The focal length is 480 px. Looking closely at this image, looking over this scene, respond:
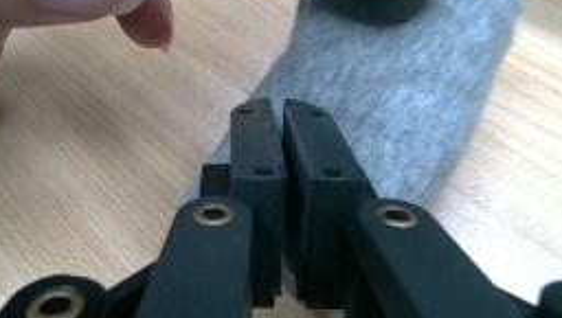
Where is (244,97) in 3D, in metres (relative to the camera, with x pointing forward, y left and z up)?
(0.147, 0.011, 0.019)

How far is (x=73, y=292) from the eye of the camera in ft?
0.186

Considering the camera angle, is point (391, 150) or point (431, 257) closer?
point (431, 257)

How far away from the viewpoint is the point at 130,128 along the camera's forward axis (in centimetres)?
14.2

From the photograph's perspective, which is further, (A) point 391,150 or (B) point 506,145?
(B) point 506,145

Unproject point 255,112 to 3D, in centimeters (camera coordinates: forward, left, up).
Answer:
(9.5, 0.5, 0.9)

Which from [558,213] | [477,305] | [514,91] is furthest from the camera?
[514,91]

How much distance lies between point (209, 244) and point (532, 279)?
3.34 inches

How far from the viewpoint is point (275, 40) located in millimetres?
159

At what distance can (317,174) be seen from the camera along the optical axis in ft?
0.240

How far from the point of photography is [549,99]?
140 mm

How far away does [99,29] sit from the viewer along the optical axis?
166 millimetres

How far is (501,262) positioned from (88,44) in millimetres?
143

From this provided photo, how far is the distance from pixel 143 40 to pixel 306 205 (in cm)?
6.7

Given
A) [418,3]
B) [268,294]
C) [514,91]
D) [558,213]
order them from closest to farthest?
[268,294] < [418,3] < [558,213] < [514,91]

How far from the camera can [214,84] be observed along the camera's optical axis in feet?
0.491

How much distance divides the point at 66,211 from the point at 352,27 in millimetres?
89

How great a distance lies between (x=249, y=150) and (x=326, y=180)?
0.053ft

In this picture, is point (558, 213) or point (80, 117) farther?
point (80, 117)

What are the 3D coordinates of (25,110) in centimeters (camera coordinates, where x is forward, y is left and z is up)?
(14.8, 8.4, 1.6)

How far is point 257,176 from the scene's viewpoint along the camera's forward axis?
7.4 cm

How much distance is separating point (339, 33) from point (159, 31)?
0.143 feet

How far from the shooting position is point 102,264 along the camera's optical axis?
0.393 feet
